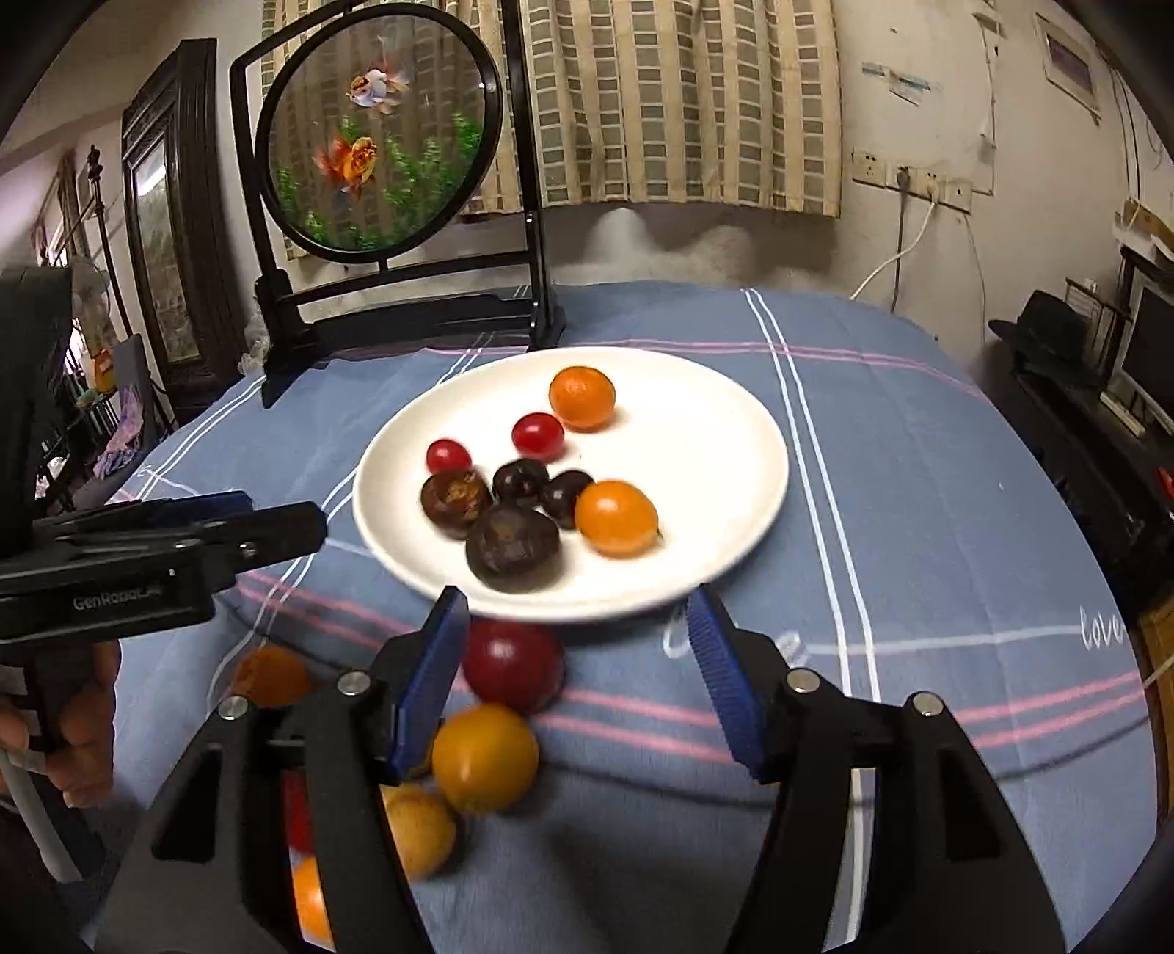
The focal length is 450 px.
what's the real distance the orange at (580, 395) to the white plate at (687, 435)
Use m. -> 0.075 m
How far off is the orange at (580, 395) from whoever took this picture in m? -> 0.292 m
To grasp the orange at (580, 395), what opening width is needed in m? -> 0.045 m
